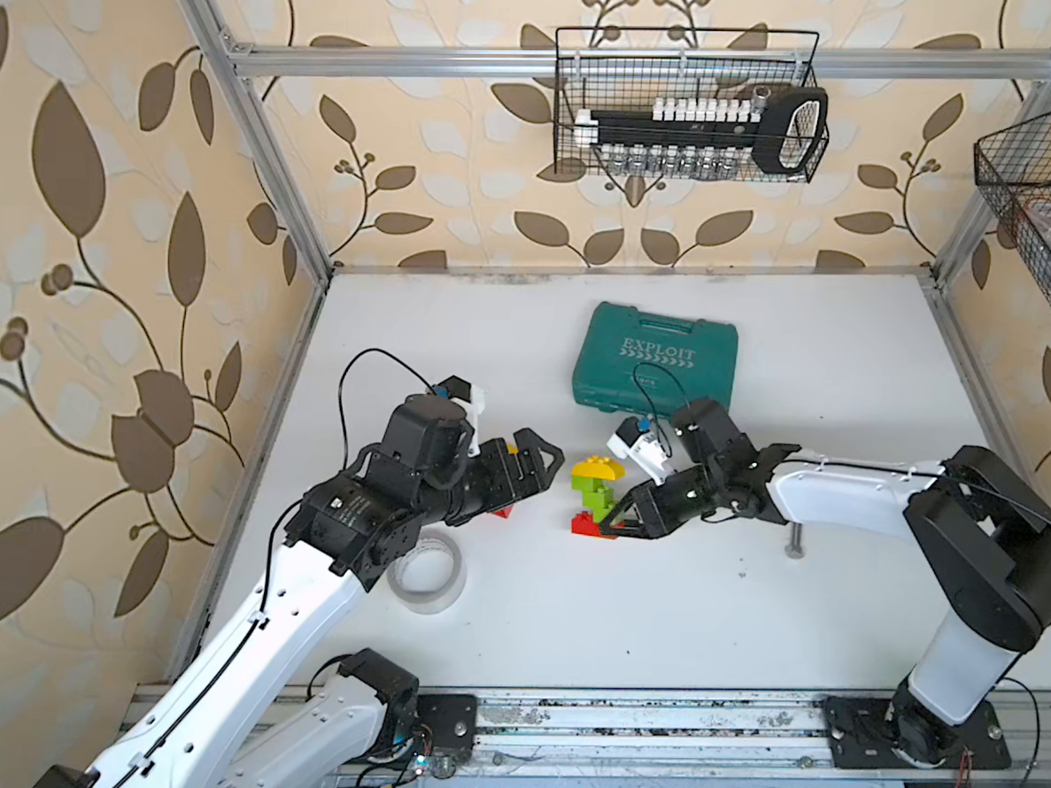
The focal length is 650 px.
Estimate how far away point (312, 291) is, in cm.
126.7
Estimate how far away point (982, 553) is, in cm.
47.5
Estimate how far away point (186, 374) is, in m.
0.873
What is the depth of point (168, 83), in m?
0.843
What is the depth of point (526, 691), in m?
0.786
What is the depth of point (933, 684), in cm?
62.5
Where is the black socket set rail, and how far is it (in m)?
(782, 128), 0.846 m
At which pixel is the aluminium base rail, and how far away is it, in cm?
(529, 736), 76.6 cm
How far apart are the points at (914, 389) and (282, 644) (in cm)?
97.5
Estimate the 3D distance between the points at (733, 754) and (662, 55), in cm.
89.5
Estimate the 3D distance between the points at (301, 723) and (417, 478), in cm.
24.7
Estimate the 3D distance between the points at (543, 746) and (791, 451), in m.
0.444
